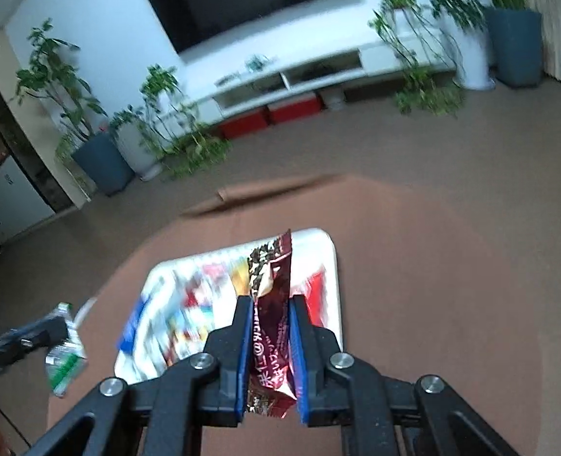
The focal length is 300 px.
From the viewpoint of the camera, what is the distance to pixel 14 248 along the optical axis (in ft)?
8.637

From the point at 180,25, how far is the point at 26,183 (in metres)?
2.466

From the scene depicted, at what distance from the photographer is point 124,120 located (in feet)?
6.460

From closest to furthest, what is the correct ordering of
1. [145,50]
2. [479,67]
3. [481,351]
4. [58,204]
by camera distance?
[481,351]
[479,67]
[145,50]
[58,204]

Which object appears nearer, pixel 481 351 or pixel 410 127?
pixel 481 351

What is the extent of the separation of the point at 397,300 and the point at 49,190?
11.434 feet

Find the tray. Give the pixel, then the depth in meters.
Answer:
(329, 260), 0.356 meters

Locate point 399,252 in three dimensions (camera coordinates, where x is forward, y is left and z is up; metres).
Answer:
(0.353, -0.150, -0.030)

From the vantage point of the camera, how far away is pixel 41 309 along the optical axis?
160.6 centimetres

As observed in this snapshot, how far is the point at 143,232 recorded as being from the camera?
5.575 ft

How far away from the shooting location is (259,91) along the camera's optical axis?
1.965m

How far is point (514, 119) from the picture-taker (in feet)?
3.965

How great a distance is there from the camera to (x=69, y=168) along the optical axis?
2.405 m

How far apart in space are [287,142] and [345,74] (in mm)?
596

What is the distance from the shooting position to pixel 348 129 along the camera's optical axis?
163.8 centimetres

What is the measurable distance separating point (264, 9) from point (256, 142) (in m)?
0.944

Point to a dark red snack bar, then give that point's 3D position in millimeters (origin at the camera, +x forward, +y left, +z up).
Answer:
[271,329], at (105, 3, -37)

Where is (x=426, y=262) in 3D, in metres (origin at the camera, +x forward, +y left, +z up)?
(0.332, -0.178, -0.042)

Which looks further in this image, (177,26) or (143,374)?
(177,26)
